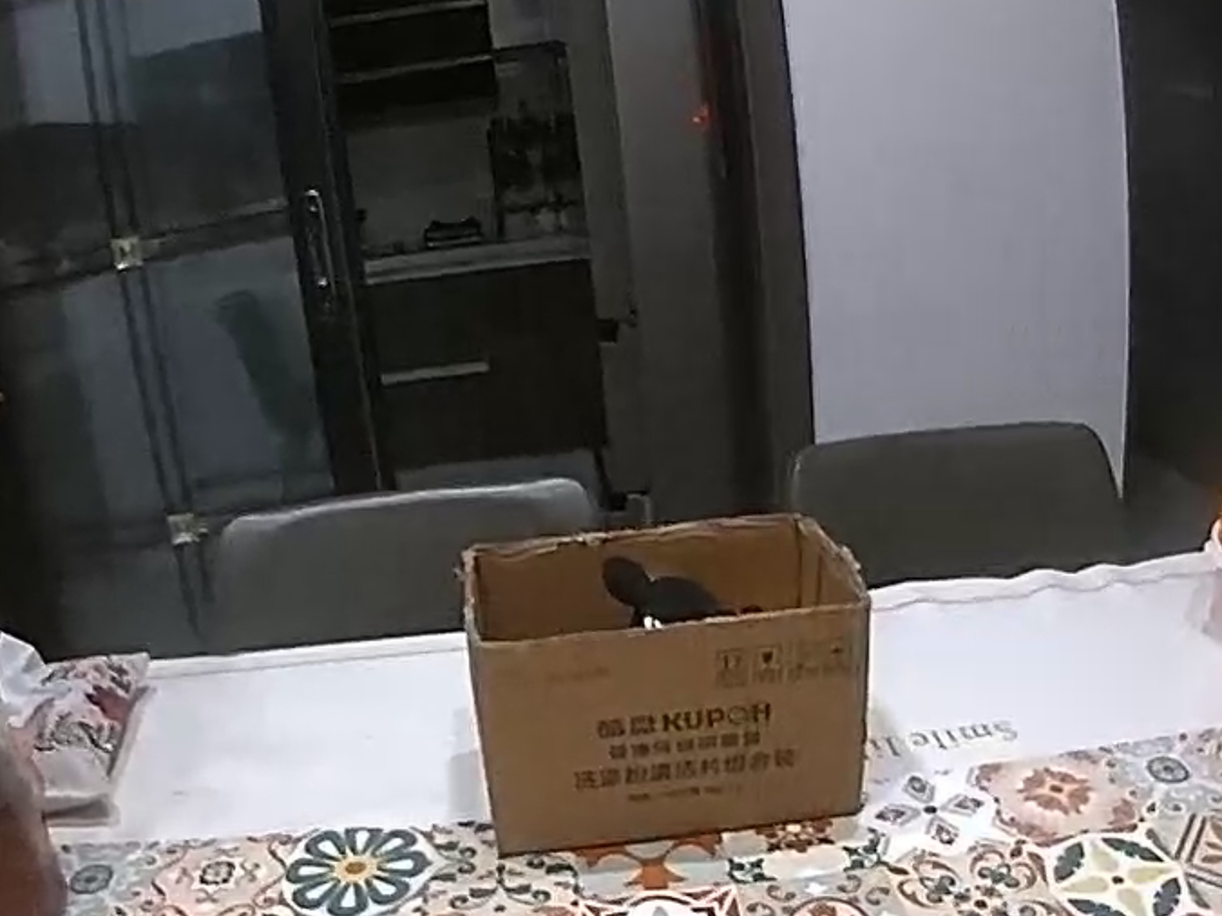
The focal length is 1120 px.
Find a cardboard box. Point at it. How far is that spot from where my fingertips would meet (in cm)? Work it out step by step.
Where the fingertips would meet: at (483, 911), depth ≈ 13.1 cm
Cardboard box: at (612, 734), depth ≈ 63.9 cm
Forward = object depth - fingertip depth = 63.9 - 13.1 = 50.8 cm
Right of the fingertips ≈ 7.4 cm
Down from the fingertips ≈ 3.1 cm
Total distance = sqrt(forward^2 + right^2 + down^2) = sqrt(50.8^2 + 7.4^2 + 3.1^2) = 51.4 cm
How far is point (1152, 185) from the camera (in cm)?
292.6
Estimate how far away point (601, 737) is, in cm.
64.1
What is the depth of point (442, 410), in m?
3.71
